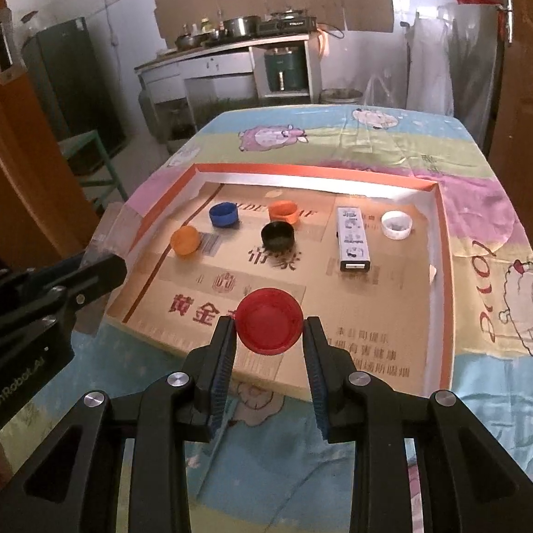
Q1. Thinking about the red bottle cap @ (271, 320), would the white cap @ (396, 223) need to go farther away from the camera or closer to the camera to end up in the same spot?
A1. Closer

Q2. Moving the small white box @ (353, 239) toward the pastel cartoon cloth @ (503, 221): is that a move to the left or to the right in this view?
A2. Right

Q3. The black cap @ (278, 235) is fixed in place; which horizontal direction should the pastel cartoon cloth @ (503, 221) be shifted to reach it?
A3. Left

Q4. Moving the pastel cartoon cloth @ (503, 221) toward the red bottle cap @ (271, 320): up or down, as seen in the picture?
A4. Down

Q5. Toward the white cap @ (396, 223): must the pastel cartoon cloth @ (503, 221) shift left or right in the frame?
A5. Left

